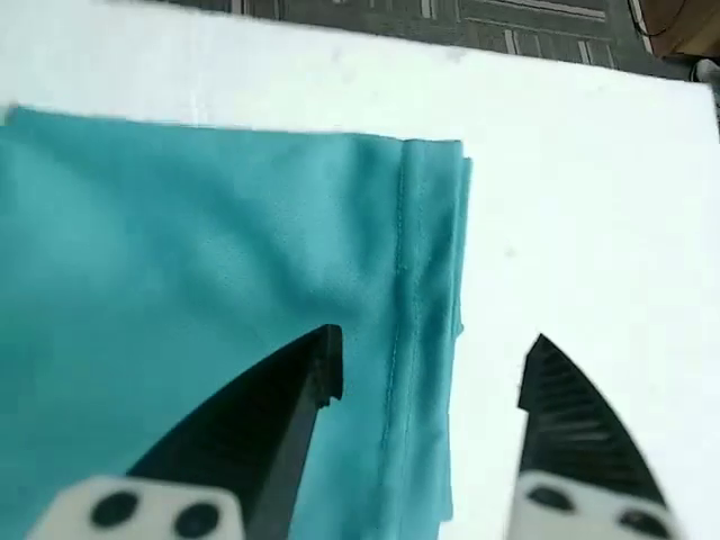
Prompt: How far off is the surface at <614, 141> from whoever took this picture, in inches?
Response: about 13.6 in

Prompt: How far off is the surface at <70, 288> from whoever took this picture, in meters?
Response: about 0.210 m

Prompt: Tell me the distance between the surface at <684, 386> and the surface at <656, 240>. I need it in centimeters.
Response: about 9.2 cm

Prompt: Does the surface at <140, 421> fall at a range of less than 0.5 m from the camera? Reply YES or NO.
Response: YES

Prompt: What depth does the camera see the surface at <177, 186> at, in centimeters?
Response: about 22.9 cm

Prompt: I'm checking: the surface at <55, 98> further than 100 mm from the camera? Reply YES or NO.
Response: YES

